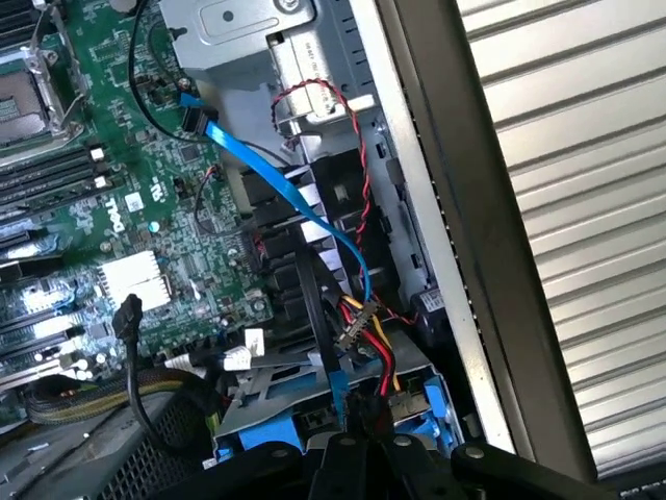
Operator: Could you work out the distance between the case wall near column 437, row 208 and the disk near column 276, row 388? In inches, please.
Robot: 5.5
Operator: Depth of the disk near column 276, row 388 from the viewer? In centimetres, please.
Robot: 24.1
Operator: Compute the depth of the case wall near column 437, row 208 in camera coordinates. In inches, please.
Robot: 7.0
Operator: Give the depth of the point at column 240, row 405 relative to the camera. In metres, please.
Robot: 0.224
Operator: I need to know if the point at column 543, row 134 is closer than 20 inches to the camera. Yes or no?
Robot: Yes
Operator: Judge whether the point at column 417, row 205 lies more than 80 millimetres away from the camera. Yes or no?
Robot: Yes
